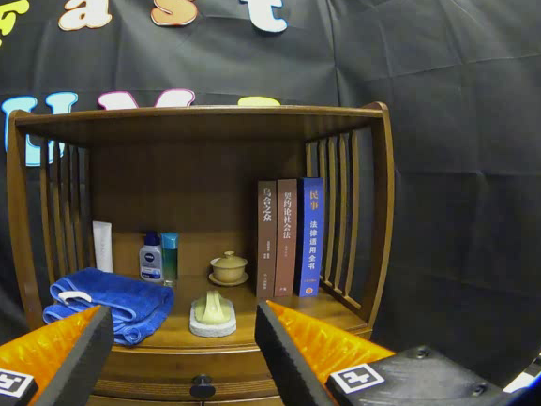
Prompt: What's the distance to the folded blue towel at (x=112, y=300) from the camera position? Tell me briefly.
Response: Roughly 410 mm from the viewpoint.

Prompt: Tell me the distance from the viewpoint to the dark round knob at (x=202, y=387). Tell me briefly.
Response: Around 375 mm.

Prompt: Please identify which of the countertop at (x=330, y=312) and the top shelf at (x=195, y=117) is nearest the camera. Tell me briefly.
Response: The top shelf is closest.

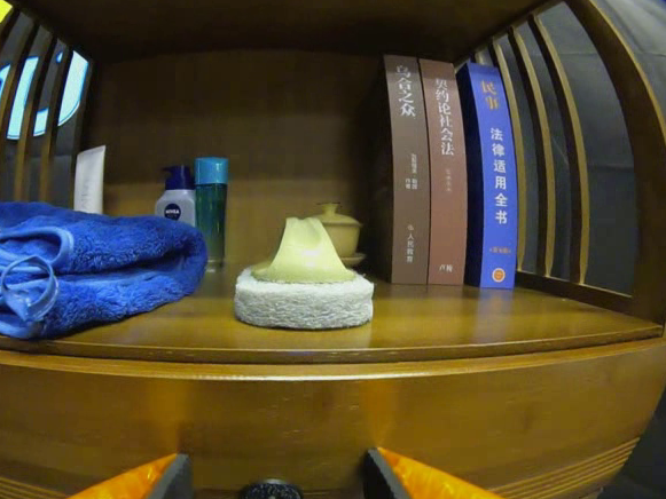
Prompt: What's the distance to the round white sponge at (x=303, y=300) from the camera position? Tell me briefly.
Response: Roughly 167 mm from the viewpoint.

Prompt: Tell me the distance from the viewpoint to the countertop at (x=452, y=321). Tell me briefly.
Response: Around 195 mm.

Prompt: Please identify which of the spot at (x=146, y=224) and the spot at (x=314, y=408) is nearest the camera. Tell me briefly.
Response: The spot at (x=314, y=408) is closest.

